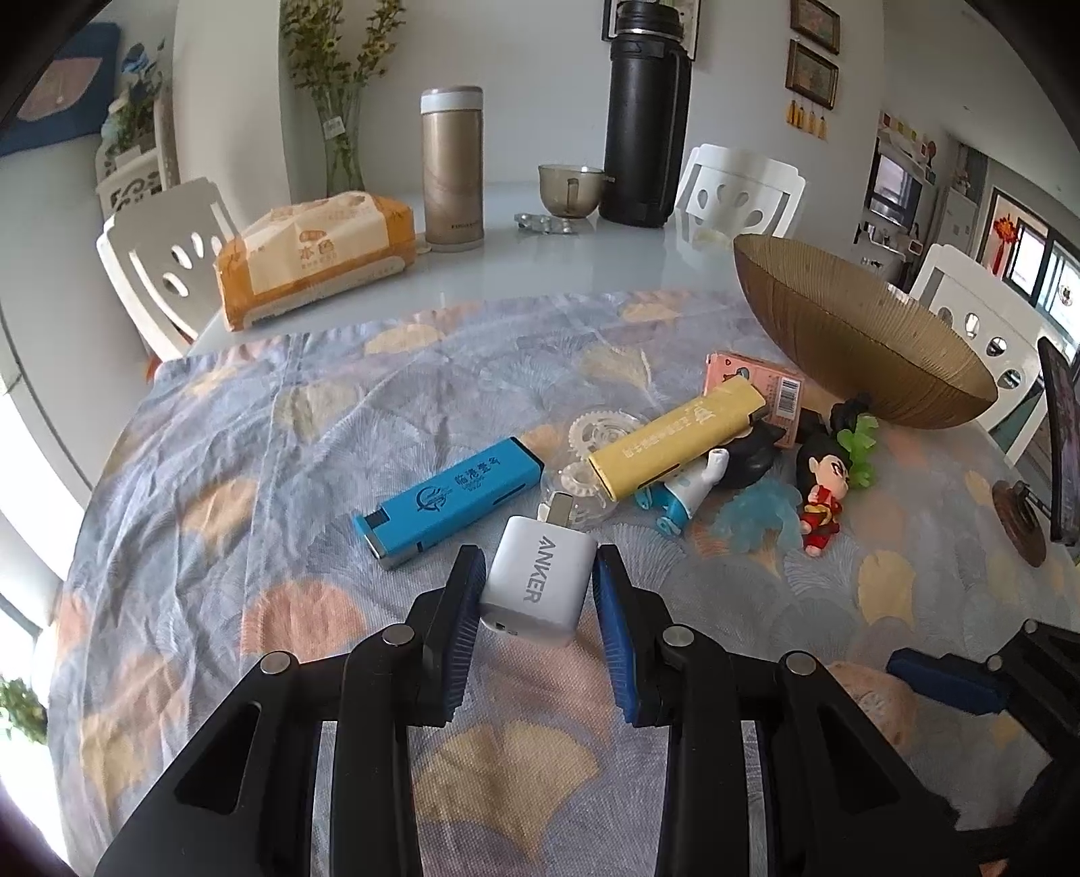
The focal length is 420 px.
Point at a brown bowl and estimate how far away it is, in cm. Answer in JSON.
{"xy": [827, 312], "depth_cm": 18.2}
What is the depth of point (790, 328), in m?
0.22
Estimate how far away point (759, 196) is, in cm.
63.5
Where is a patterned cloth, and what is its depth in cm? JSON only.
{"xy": [219, 549], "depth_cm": 14.4}
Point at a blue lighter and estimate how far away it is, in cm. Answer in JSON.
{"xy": [455, 498], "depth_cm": 16.1}
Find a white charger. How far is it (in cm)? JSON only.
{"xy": [541, 567], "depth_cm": 10.8}
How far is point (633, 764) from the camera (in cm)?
10.0
